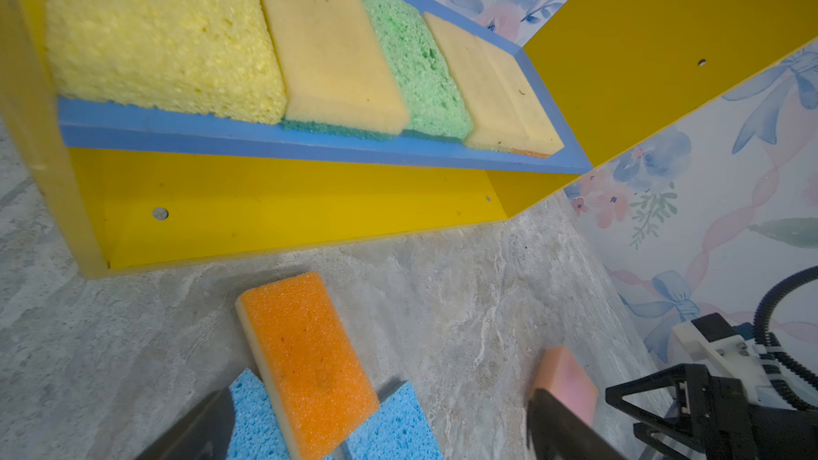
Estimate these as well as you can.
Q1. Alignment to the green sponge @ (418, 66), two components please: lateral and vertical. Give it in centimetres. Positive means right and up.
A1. (3.0, 8.8)

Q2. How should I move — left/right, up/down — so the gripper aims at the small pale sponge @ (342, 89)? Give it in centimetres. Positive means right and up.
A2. (-1.6, 7.8)

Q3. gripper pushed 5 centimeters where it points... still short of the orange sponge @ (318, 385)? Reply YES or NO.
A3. YES

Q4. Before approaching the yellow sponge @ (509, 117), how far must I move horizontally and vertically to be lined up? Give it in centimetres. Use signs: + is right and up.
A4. (11.4, 5.2)

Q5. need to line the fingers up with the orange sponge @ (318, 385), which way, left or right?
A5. left

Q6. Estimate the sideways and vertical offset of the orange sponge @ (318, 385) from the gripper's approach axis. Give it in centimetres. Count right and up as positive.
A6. (-4.1, -10.2)

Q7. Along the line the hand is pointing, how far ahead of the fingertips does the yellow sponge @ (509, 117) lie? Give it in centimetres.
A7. 20.8

